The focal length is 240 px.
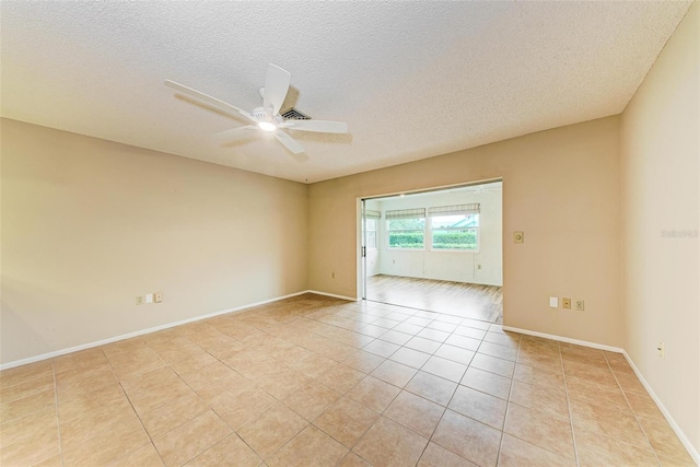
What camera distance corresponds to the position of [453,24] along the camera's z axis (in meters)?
1.41

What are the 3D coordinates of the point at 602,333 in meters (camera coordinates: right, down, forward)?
(2.73, 1.08, 2.62)

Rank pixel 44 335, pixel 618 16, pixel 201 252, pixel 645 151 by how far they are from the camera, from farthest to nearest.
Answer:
pixel 201 252 → pixel 44 335 → pixel 645 151 → pixel 618 16

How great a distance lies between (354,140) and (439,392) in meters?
2.81

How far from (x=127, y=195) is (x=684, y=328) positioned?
536cm

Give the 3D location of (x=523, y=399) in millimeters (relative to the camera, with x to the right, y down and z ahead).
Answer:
(1350, 1295, 1879)

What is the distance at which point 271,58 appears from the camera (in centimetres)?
166

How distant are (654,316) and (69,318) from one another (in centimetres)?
565

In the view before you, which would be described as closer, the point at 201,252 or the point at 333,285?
the point at 201,252

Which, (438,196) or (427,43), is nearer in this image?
(427,43)

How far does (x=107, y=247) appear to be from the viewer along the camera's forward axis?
3.02 meters

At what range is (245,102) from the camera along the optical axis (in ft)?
7.14

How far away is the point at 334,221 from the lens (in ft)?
16.7

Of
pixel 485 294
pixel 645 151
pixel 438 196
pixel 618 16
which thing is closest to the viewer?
pixel 618 16

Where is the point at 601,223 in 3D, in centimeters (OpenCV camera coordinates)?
(272, -11, 262)

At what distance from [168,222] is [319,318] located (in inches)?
104

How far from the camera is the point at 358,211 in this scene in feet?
15.5

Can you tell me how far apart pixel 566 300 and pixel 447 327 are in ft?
4.51

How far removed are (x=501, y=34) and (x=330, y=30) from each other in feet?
3.44

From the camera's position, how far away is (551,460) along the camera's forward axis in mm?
1371

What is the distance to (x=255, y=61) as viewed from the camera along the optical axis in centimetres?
169

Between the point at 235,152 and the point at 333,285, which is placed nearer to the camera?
the point at 235,152

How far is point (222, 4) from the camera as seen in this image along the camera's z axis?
4.17ft
